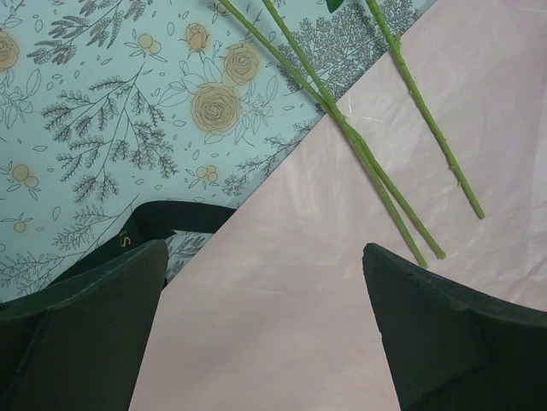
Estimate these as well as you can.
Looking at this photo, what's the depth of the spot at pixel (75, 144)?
That's 10.1in.
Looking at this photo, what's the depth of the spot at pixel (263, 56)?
That's 10.5in.
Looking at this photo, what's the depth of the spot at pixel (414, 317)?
That's 3.9in.
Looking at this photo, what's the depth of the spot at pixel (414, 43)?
That's 11.0in.
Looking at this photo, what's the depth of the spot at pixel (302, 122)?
That's 11.1in.
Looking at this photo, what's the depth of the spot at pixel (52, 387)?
That's 2.8in.
